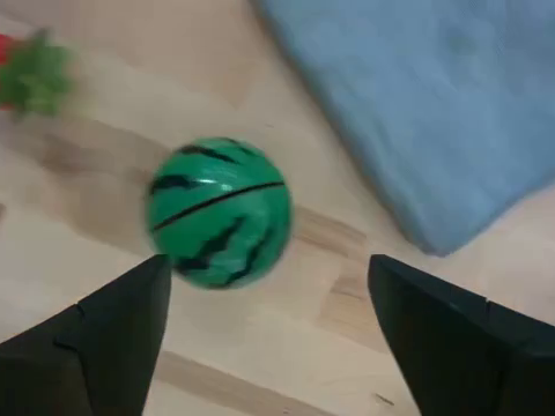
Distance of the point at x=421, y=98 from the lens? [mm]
~176 millimetres.
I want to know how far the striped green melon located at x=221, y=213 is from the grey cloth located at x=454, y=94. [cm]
~12.2 centimetres.
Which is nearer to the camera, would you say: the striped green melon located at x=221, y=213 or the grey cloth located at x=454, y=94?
The striped green melon.
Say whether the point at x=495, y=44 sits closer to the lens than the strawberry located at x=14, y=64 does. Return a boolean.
False
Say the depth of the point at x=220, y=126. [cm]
~18.1 centimetres.
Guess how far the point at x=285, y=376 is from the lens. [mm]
~206 millimetres.
